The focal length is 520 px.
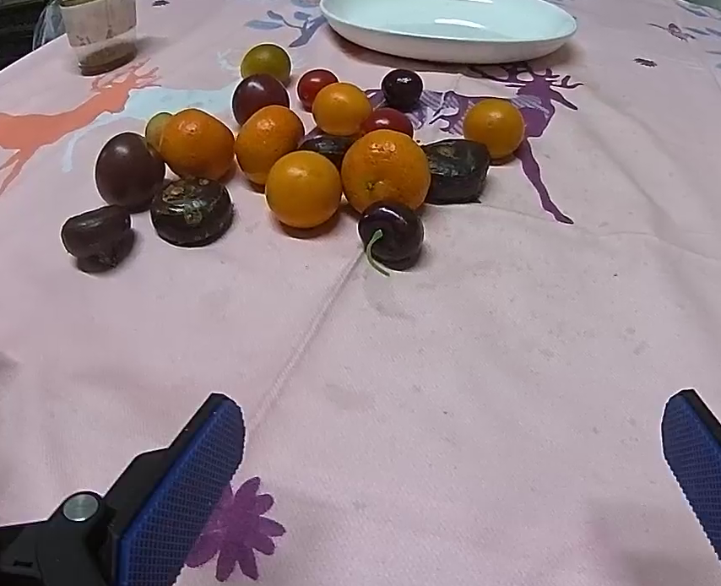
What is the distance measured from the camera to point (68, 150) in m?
0.328

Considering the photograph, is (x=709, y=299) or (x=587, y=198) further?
(x=587, y=198)

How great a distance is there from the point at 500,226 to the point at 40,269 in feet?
0.796

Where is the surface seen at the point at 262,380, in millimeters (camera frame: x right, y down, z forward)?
(-36, 32, 188)

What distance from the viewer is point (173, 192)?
24.6 centimetres

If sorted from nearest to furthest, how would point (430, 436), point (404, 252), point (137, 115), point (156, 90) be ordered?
point (430, 436) → point (404, 252) → point (137, 115) → point (156, 90)

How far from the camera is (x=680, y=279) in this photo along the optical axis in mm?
215

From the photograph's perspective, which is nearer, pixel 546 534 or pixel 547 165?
pixel 546 534

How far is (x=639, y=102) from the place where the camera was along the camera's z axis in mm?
362

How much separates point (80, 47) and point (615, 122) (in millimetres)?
492

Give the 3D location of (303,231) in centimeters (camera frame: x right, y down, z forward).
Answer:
(-2.8, -2.9, 25.1)

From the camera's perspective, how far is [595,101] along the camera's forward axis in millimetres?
359

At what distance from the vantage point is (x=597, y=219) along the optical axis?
0.832ft

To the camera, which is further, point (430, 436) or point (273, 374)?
point (273, 374)

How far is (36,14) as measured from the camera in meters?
1.265

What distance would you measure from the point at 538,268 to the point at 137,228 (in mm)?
205

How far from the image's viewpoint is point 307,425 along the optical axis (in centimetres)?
17.2

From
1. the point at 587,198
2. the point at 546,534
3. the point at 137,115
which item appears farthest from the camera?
the point at 137,115

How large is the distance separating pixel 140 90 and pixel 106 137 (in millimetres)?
79

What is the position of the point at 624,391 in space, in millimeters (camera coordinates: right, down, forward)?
(97, 39, 175)

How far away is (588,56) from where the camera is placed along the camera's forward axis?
43.9cm
